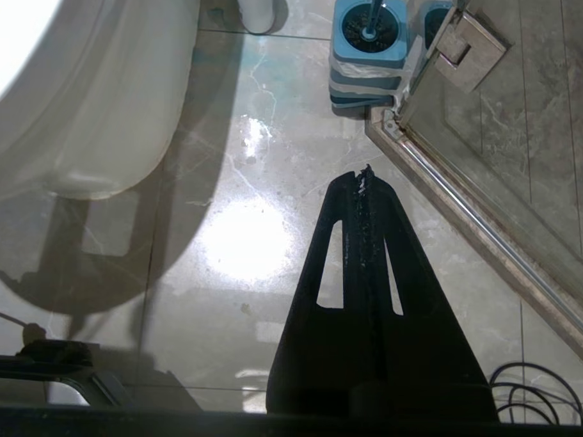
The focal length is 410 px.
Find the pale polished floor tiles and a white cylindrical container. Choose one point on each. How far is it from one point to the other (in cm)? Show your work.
Pale polished floor tiles: at (240, 245), depth ≈ 65.0 cm
White cylindrical container: at (253, 2), depth ≈ 66.7 cm
Gap in the image plane ≈ 39.4 cm
Depth gap = 66.7 - 65.0 = 1.7 cm
Straight-line distance = sqrt(gap in the image plane^2 + depth gap^2) = sqrt(39.4^2 + 1.7^2) = 39.4 cm
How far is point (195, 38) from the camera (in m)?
0.730
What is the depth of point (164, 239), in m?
0.648
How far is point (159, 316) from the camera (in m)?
0.623
